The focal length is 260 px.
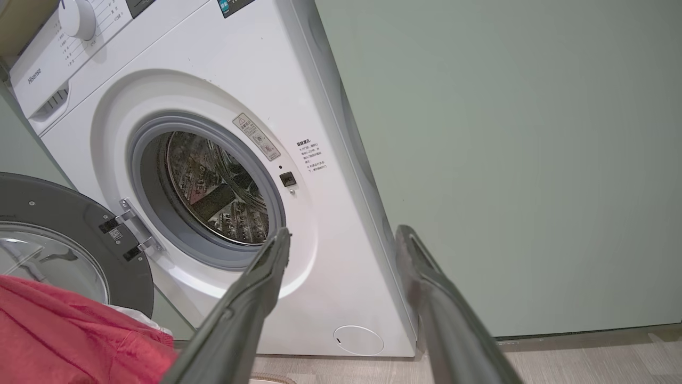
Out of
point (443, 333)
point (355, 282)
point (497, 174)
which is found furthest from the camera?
point (355, 282)

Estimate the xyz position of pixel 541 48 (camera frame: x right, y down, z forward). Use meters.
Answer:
(0.214, -0.153, 0.270)

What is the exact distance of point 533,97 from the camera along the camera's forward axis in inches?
11.52

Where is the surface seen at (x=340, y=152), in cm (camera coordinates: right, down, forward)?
(-0.1, -5.6, 37.3)

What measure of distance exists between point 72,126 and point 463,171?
2.263ft

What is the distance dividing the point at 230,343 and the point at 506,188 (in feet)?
1.250

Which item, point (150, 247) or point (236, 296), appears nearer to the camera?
point (236, 296)

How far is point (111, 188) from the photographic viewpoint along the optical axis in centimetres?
54.0

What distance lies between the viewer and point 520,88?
0.291 metres

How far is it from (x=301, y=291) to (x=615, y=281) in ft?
1.731

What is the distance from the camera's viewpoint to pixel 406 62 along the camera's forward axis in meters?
0.302

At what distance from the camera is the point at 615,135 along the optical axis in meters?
0.292

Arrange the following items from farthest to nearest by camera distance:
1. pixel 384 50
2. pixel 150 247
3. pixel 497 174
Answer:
1. pixel 150 247
2. pixel 497 174
3. pixel 384 50

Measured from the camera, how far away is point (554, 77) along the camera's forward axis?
0.917 ft

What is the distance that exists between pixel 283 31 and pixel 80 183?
1.861 feet

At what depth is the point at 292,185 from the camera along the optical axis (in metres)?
0.432

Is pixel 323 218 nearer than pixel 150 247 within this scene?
Yes

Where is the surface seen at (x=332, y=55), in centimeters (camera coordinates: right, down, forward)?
(-1.1, -17.0, 32.2)

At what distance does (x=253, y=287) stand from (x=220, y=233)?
2.071ft

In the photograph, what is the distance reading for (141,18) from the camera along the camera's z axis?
33.8 centimetres

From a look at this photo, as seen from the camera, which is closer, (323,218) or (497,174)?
(497,174)

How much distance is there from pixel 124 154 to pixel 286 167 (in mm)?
342

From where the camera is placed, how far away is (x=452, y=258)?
418mm
